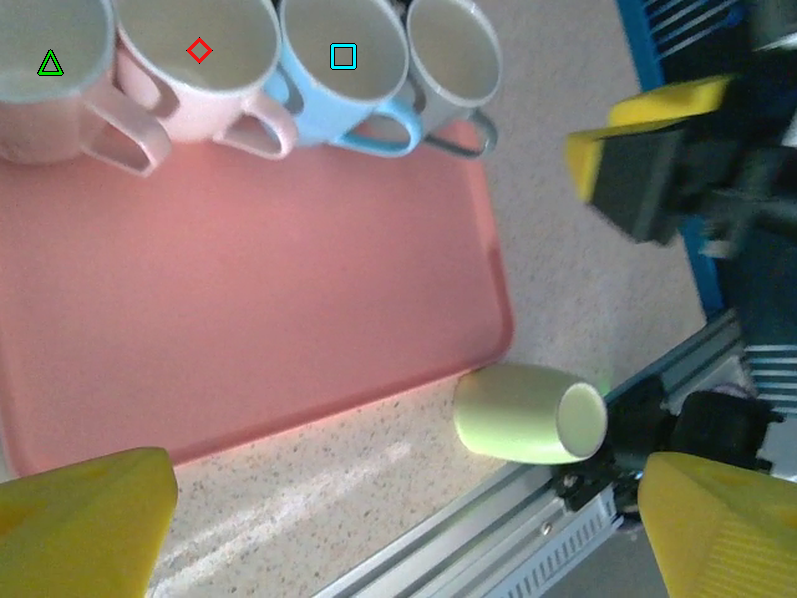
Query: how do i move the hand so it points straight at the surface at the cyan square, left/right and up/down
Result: 41 mm to the left and 70 mm up
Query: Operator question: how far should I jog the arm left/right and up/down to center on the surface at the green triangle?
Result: 152 mm to the left and 69 mm up
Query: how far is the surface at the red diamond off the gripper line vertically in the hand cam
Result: 74 mm up
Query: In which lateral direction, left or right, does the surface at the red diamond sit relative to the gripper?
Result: left
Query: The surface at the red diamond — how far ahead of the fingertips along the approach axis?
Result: ~222 mm
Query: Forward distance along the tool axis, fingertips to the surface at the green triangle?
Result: ~157 mm
